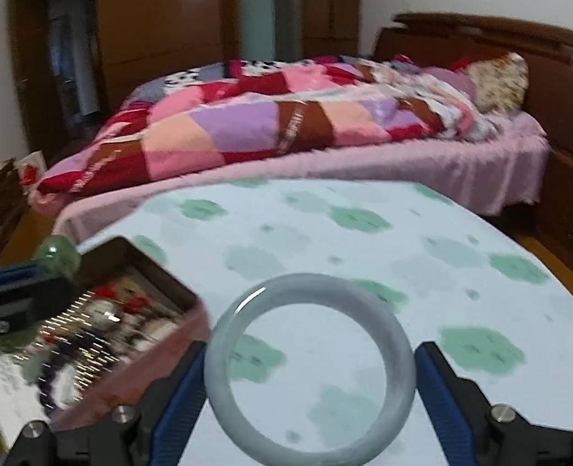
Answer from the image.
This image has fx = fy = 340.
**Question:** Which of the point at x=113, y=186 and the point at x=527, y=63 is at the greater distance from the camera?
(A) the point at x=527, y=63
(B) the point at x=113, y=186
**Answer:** (A) the point at x=527, y=63

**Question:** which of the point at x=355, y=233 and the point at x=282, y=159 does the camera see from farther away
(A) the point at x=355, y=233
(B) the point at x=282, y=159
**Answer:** (B) the point at x=282, y=159

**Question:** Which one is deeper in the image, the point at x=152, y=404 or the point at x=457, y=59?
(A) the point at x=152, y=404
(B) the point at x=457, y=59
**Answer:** (B) the point at x=457, y=59

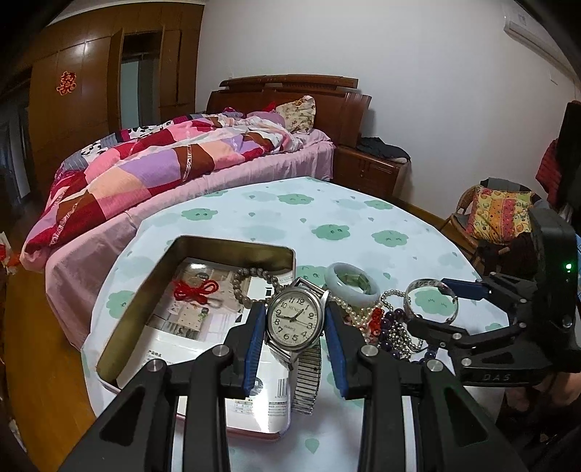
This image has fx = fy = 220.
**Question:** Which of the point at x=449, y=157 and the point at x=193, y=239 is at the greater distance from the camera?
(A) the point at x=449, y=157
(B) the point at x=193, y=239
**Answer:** (A) the point at x=449, y=157

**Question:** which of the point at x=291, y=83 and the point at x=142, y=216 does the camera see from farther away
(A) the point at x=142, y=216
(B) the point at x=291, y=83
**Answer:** (B) the point at x=291, y=83

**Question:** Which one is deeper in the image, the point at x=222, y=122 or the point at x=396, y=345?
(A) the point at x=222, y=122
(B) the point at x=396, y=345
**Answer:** (A) the point at x=222, y=122

